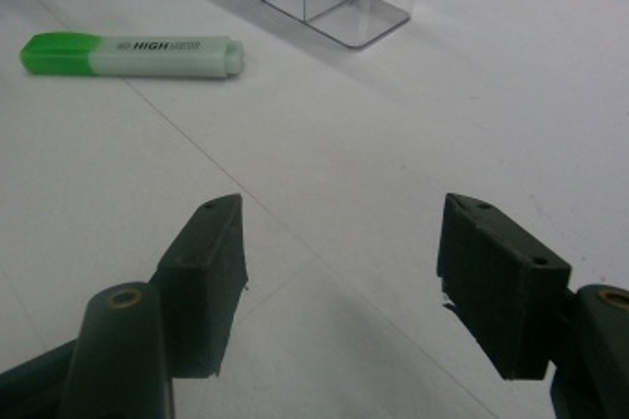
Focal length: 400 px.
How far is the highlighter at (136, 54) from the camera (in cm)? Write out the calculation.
True span: about 12.2 cm
Opposite edges: (21, 52), (241, 57)
Span in pixels = sqrt((241 - 21)^2 + (57 - 52)^2) = 220 px
Distance = focal length * true span / span in pixels = 400 * 12.2 / 220 = 22.2 cm
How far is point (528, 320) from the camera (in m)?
0.069
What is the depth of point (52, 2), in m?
0.274
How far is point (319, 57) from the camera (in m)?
0.233
